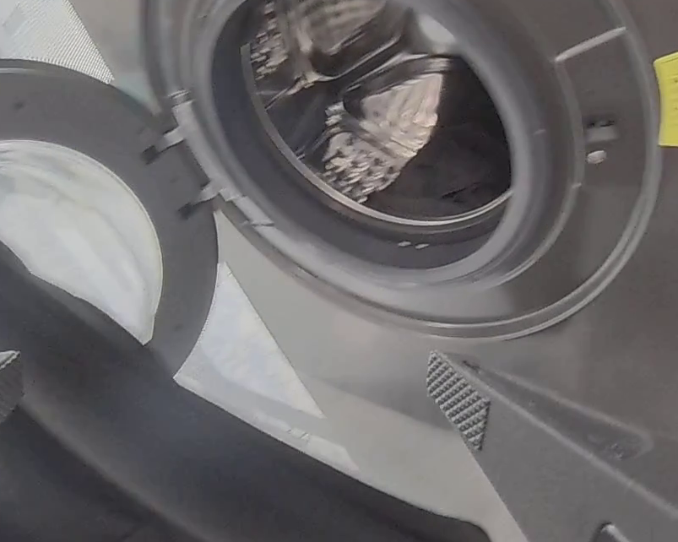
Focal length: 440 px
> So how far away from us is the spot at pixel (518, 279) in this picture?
371 mm.
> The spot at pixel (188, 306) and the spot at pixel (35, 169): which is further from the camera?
The spot at pixel (188, 306).
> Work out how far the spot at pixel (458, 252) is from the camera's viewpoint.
421 mm.
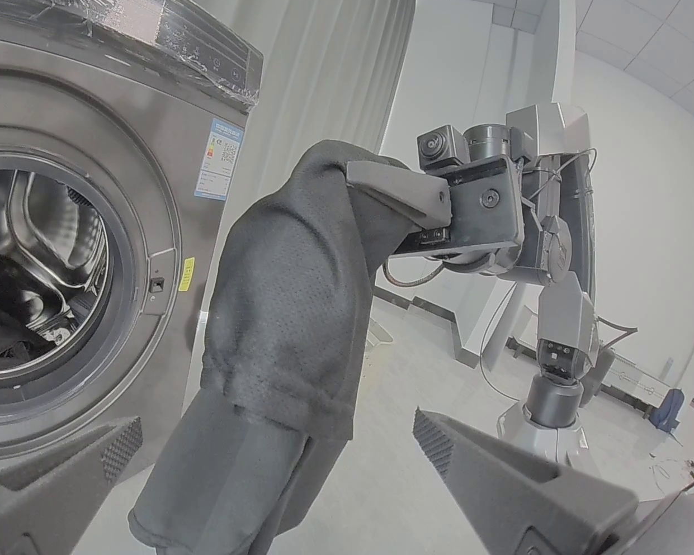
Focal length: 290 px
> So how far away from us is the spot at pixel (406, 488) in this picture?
743 mm.
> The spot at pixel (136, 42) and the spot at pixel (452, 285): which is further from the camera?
The spot at pixel (452, 285).
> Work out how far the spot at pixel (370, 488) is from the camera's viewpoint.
702 mm.
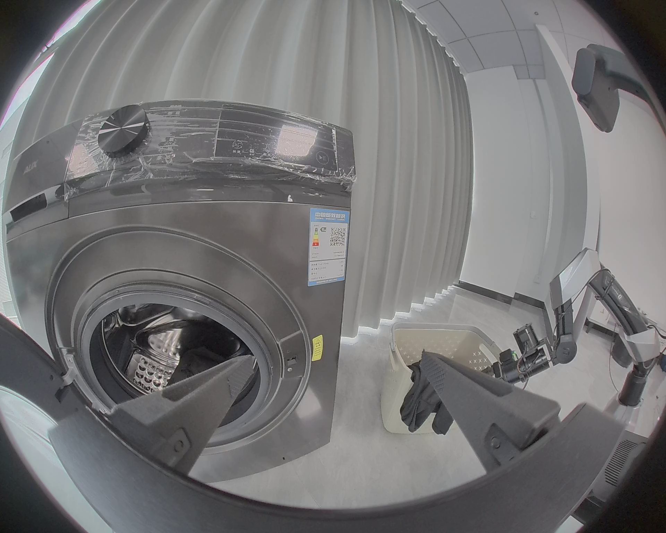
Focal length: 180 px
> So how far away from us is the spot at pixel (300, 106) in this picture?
542 mm.
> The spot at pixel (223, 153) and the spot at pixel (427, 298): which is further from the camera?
The spot at pixel (427, 298).
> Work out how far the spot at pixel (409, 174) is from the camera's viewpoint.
981 mm.
